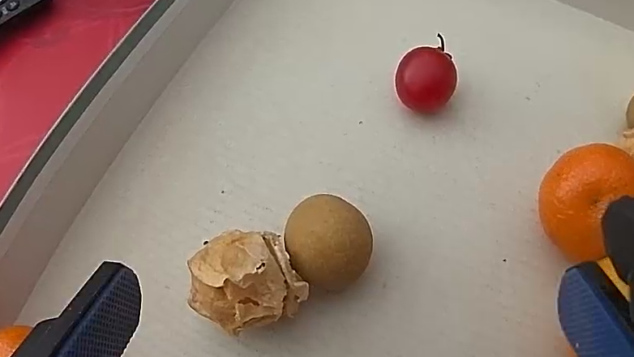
Moving the center of a region of interest from the cherry tomato at x=426, y=79 over to the small orange at x=2, y=342, is the horizontal move to the left or right? Return JSON. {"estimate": "left"}
If you guide a person facing the camera toward the cherry tomato at x=426, y=79 by clock directions, with 12 straight ahead, is it closer to 3 o'clock or 9 o'clock? Return JSON. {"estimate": "9 o'clock"}
Would the small orange at x=2, y=342 mostly fit inside a crop of the image's right half? Return JSON. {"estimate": "no"}
Using top-left origin pixel coordinates, which of the cherry tomato at x=426, y=79 or the small orange at x=2, y=342 has the minimum vertical coordinate? Return JSON. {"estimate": "the cherry tomato"}
